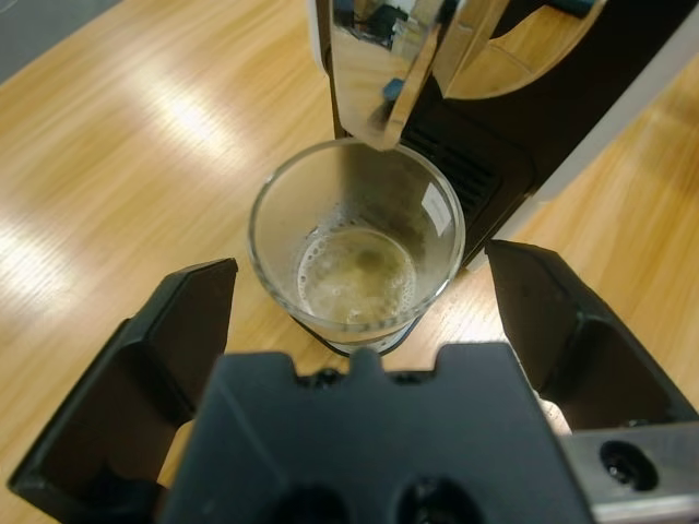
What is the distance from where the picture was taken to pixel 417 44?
0.060 metres

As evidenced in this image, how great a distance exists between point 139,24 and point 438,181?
362 millimetres

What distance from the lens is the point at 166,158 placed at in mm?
246

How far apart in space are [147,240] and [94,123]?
125 mm

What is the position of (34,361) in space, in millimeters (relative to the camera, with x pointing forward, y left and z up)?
(195, 198, -49)

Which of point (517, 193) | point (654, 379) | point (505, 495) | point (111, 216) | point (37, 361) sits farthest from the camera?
point (111, 216)

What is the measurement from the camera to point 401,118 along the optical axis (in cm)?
7.3

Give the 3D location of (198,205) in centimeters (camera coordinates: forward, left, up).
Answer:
(23.3, 11.4, 5.5)

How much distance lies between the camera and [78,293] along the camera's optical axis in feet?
0.690

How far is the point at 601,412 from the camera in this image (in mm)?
73

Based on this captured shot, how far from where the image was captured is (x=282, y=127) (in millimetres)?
258

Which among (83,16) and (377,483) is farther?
(83,16)

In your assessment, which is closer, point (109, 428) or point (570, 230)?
point (109, 428)

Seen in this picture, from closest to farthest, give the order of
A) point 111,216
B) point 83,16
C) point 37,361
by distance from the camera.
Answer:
point 37,361 < point 111,216 < point 83,16

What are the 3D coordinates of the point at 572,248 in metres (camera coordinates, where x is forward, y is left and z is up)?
(0.225, -0.150, 0.024)

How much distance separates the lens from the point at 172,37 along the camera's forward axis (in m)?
0.291

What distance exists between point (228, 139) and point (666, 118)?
36.4 centimetres

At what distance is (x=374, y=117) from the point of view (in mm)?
76

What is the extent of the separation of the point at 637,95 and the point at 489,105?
32mm

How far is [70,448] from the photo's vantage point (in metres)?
0.056

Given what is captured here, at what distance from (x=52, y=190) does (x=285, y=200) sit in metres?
0.233

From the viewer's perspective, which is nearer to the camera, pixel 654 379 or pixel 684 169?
pixel 654 379

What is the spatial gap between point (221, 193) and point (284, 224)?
138 mm
